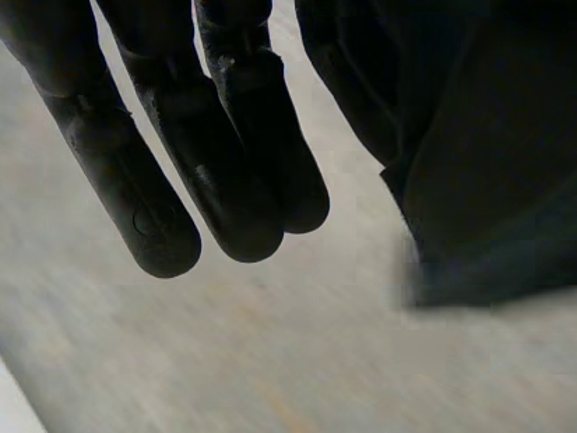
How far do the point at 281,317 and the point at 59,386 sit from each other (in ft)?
0.953

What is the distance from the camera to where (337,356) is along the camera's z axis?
521 mm

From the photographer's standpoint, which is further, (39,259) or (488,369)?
(39,259)

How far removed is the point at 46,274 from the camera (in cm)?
67.9

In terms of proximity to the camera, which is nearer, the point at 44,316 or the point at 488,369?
the point at 488,369

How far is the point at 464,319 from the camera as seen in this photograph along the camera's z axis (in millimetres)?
486

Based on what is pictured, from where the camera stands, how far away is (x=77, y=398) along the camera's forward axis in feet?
2.045

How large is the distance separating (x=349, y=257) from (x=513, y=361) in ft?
0.587

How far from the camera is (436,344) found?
1.603ft

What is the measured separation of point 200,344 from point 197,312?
0.035m

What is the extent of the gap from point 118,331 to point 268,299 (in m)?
0.190

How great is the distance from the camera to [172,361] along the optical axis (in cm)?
58.8

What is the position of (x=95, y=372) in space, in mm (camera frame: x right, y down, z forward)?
(-220, 178, 622)

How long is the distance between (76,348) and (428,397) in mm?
408

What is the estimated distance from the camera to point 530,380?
452 mm

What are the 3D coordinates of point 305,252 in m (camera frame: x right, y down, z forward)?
(0.017, 0.037, 0.560)

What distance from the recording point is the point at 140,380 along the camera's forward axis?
0.598 meters

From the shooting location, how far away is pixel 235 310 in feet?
1.882

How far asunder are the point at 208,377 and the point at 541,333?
0.330 meters

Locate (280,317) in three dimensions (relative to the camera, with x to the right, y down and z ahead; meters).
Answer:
(-0.008, 0.103, 0.553)
